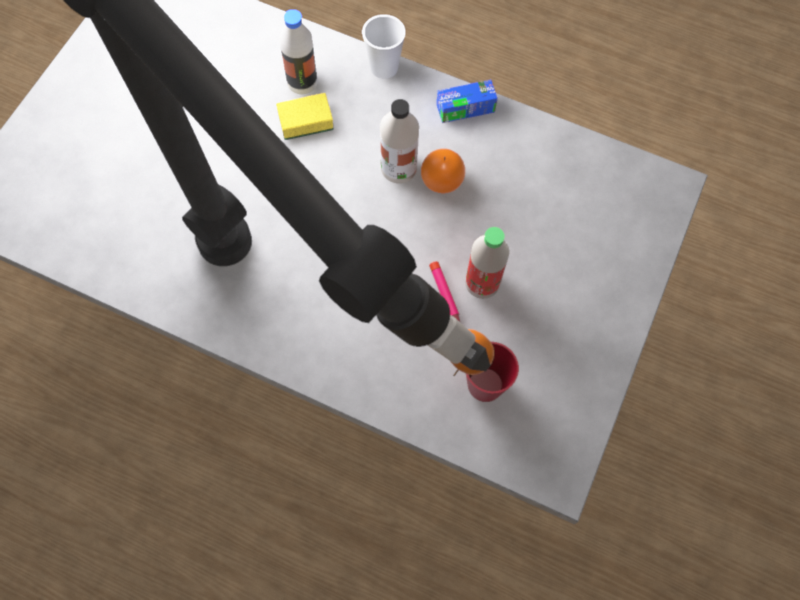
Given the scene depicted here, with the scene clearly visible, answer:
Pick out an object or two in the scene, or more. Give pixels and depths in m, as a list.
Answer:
- bottle (298, 54): 1.500 m
- sponge (305, 116): 1.546 m

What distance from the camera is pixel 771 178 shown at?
2480mm

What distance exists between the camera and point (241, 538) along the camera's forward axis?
207.6cm

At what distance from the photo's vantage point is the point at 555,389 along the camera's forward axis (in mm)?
1395

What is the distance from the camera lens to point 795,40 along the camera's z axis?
8.761 ft

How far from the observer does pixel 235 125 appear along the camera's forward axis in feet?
2.92

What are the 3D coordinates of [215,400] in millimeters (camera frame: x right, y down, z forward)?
(-476, 259, 2206)

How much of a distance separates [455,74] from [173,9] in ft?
3.66

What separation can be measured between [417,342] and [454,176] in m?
0.56

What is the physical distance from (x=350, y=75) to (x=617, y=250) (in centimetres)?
59.8

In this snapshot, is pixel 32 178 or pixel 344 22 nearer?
pixel 32 178

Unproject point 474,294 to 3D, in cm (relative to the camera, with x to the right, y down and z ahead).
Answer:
(12.6, -0.9, 144.8)

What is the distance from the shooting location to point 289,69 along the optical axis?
1.54 metres

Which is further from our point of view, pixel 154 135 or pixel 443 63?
pixel 443 63

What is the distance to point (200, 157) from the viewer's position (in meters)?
1.23

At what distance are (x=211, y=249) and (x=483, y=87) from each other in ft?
1.88

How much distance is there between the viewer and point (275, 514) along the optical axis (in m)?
2.10

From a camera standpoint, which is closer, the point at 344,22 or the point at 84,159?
the point at 84,159
